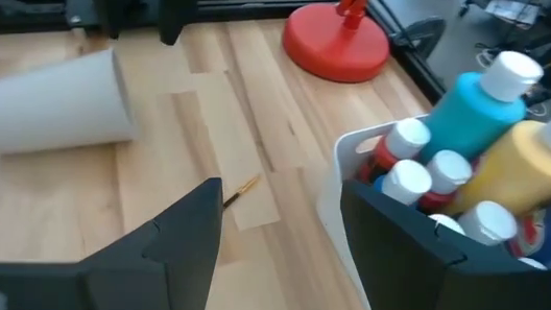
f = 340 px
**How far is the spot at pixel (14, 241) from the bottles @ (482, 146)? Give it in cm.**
Just about 36.4 centimeters.

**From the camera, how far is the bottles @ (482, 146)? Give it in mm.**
Somewhere near 252 millimeters.

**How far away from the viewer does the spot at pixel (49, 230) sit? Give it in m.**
Somewhere near 0.264 meters.

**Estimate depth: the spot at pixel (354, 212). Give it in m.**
0.097 meters.

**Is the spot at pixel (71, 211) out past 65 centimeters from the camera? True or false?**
False

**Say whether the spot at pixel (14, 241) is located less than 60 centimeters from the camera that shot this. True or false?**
True

